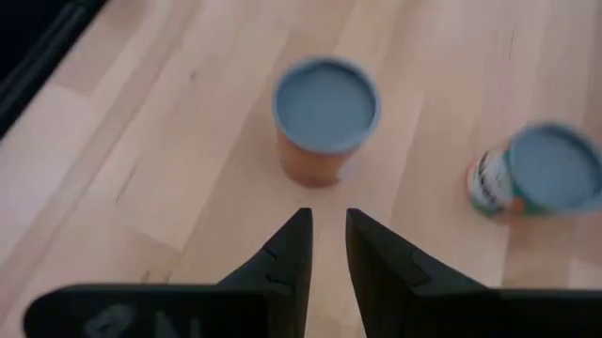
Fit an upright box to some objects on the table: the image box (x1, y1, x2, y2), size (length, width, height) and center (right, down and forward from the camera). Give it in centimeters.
colorful printed cup: [273, 57, 380, 187], [6.3, 6.2, 8.4], [1.4, -2.5, 22.0] cm

